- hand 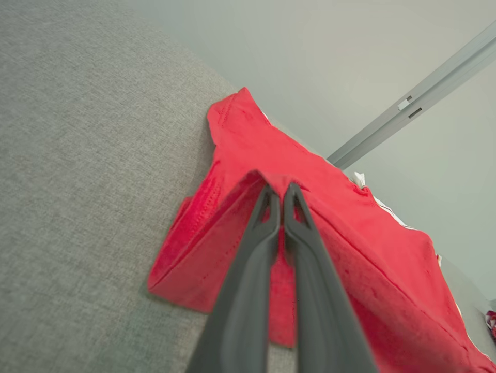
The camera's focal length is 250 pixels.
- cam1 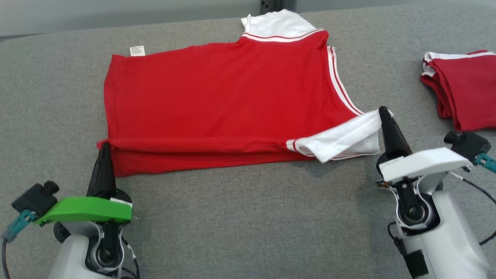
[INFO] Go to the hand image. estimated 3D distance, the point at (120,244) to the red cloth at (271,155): 18 cm.
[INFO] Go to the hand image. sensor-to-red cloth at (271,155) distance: 27 cm.
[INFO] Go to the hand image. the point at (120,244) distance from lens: 14 cm.
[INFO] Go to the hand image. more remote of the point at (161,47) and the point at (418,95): The point at (418,95).
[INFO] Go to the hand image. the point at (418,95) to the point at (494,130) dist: 24 cm.
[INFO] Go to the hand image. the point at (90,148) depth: 15 cm.
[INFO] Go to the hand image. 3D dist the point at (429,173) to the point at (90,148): 81 cm.
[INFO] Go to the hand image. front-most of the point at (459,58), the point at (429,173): The point at (459,58).
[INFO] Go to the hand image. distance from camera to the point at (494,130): 56 cm.
